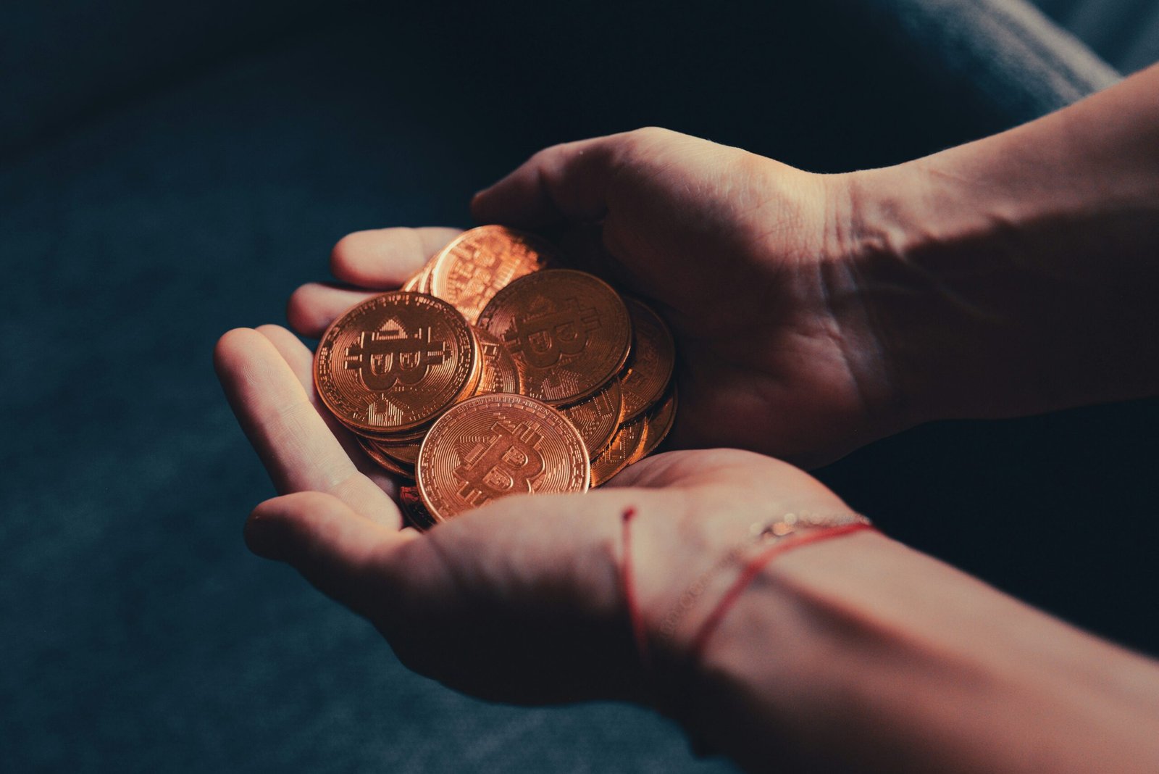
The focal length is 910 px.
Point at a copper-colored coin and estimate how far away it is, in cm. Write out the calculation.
Pixel: (498, 454)
Opposite edges: (416, 468), (582, 439)
Size in the image = √((582 - 416)² + (468 - 439)²) = 169 px
Actual size ≈ 4.2 cm
Depth = focal length × actual size / size in the image = 910 × 4.2 / 169 = 22.6 cm
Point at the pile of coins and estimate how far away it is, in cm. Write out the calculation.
Pixel: (498, 375)
Opposite edges: (314, 379), (669, 372)
Size in the image = √((669 - 314)² + (379 - 372)²) = 355 px
Actual size ≈ 9.5 cm
Depth = focal length × actual size / size in the image = 910 × 9.5 / 355 = 24.4 cm
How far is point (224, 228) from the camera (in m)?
0.358
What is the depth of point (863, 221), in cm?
22.5
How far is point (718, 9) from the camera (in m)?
0.262
